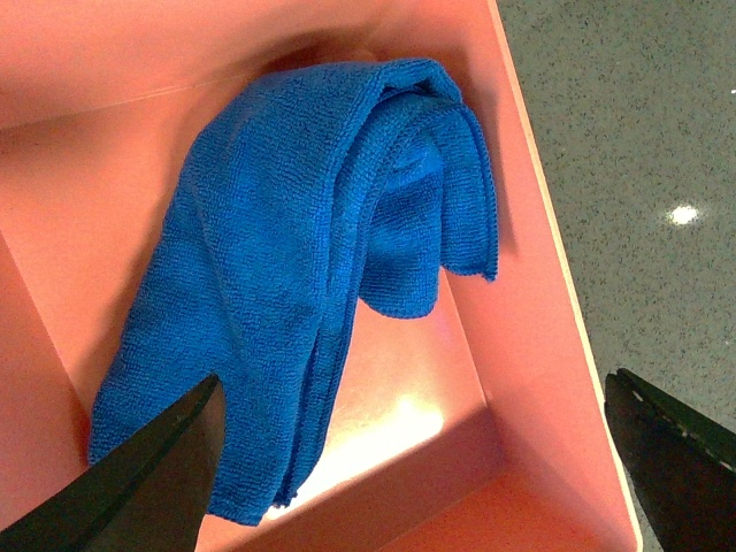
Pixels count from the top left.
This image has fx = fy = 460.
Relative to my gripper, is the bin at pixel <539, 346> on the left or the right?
That's right.
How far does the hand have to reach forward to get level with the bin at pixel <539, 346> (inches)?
It's 4.2 in.
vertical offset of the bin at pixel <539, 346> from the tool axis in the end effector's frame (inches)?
It's 2.9 in down in the gripper's frame.
